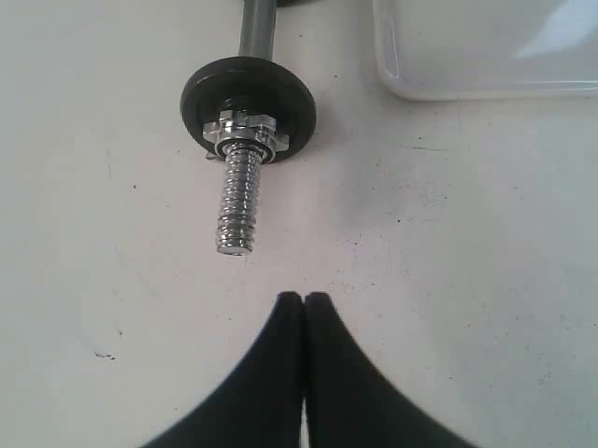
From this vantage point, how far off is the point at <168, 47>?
Maybe 40.3 centimetres.
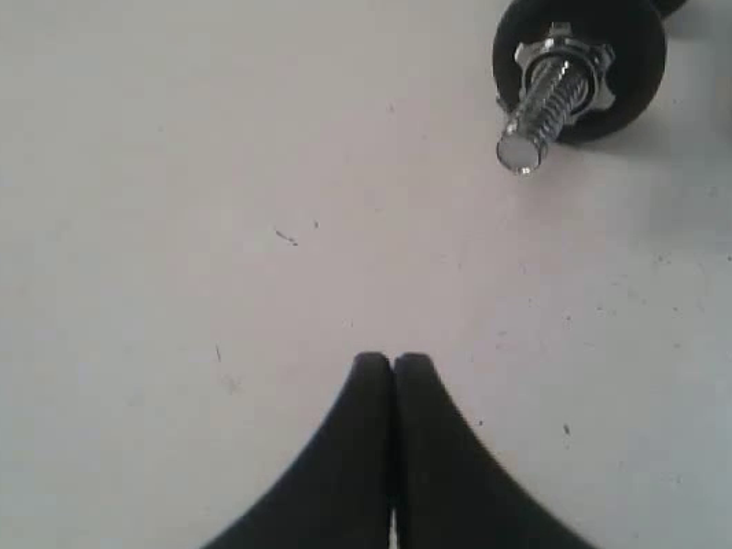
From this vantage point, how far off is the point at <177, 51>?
Maybe 41.4 centimetres.
